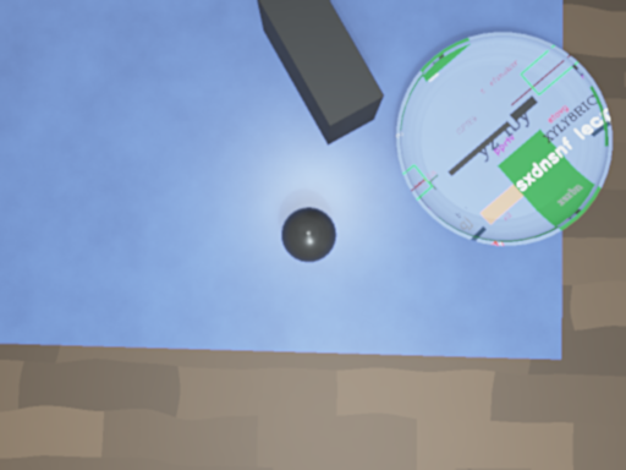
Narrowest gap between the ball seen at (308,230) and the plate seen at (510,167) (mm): 66
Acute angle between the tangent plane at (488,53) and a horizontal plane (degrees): 21
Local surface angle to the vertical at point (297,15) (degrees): 90
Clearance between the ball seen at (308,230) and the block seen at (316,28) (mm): 54
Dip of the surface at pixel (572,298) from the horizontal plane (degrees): 0
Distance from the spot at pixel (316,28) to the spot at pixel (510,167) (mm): 191
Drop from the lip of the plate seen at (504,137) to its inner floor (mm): 11
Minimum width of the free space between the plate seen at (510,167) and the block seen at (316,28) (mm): 17
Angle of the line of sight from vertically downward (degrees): 3
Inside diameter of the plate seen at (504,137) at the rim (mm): 165
